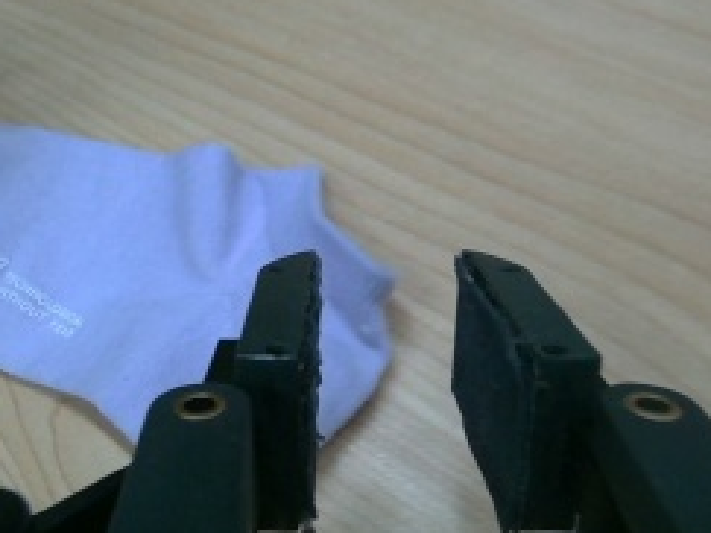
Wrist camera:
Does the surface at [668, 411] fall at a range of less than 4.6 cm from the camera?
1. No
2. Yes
1.
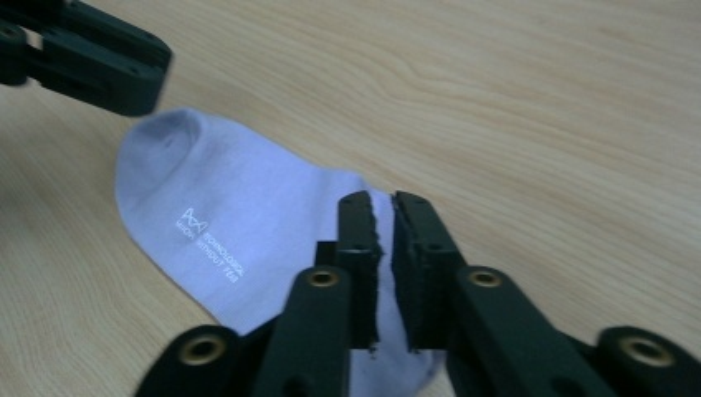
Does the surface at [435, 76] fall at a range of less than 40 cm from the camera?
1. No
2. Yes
2.
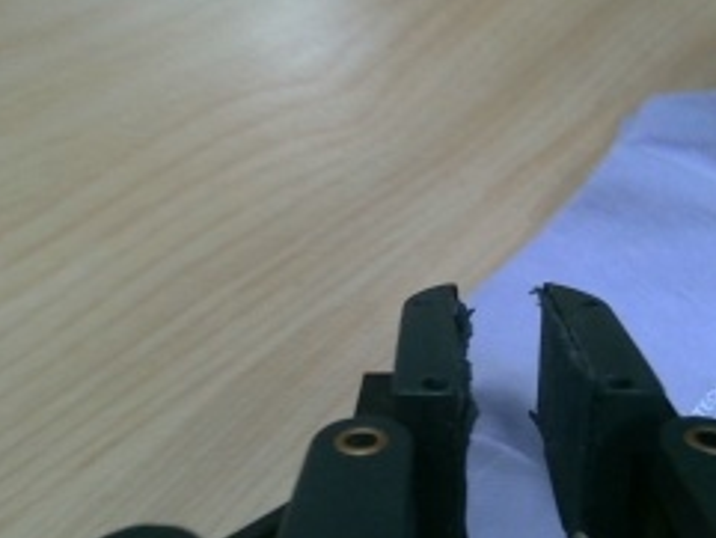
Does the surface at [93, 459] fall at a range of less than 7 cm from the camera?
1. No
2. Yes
1.
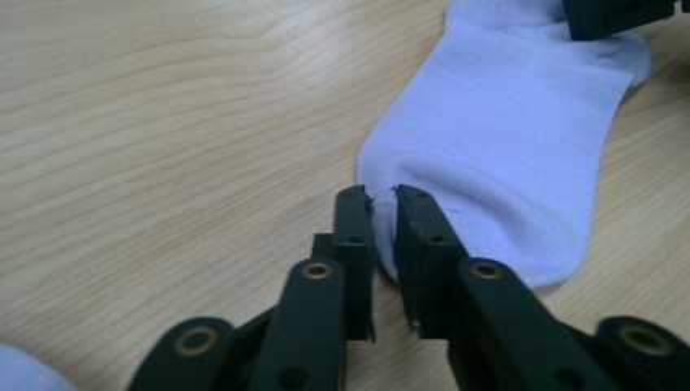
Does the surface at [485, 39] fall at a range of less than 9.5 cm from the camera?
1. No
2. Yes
1.
